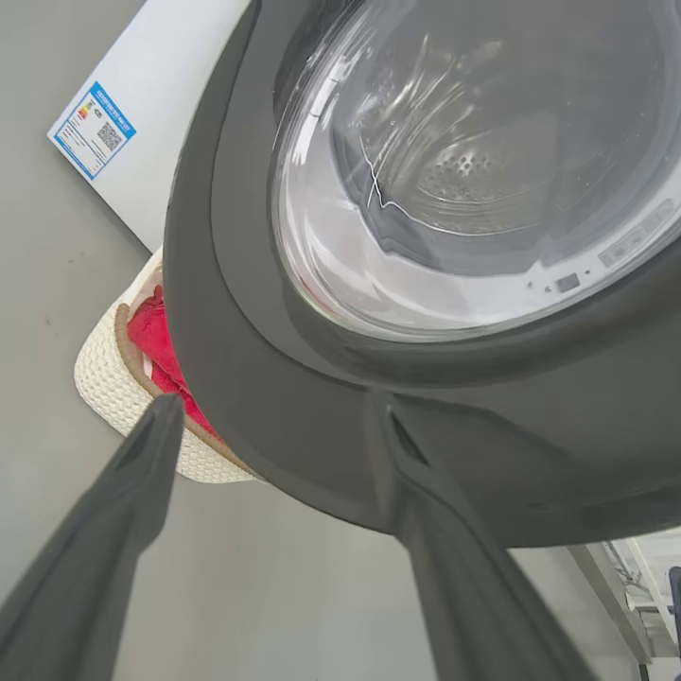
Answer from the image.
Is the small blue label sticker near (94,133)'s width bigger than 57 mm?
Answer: Yes
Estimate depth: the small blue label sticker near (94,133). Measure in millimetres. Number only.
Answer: 569
